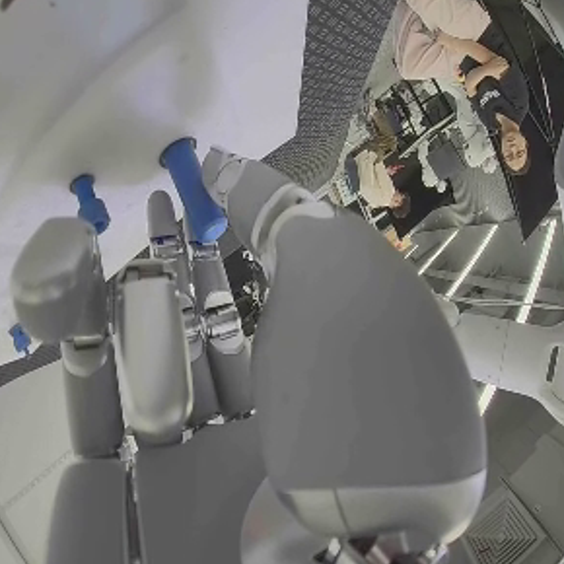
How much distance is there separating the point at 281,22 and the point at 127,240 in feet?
0.53

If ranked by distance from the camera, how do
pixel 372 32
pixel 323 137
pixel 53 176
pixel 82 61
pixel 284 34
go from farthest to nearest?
1. pixel 323 137
2. pixel 372 32
3. pixel 284 34
4. pixel 53 176
5. pixel 82 61

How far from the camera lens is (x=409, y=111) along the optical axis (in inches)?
85.86

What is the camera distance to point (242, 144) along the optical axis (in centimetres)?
17.4

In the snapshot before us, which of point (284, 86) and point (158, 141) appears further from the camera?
point (284, 86)

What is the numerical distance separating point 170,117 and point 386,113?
2.33 m

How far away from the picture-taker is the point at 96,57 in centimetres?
5.5

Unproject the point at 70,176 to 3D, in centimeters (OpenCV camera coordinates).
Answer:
(-8.9, -3.5, 8.4)

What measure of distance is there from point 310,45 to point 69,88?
0.12 meters

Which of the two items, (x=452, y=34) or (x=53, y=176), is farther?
(x=452, y=34)

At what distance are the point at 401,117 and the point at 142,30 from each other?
8.690ft

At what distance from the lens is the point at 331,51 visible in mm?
138

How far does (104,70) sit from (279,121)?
0.460ft

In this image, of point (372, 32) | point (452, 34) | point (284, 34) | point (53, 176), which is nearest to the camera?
point (53, 176)

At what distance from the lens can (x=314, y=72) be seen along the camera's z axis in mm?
151

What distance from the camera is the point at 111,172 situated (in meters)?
0.10

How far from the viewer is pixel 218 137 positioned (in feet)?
0.47

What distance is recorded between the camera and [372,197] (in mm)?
1935

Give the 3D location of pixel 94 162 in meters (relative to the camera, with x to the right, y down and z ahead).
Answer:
(-0.080, -0.040, 0.089)

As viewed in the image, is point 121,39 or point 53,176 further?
point 53,176

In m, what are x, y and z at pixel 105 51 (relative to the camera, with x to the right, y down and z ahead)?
(-0.053, -0.055, 0.056)

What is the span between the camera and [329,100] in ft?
0.66

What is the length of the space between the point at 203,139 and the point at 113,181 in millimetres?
53
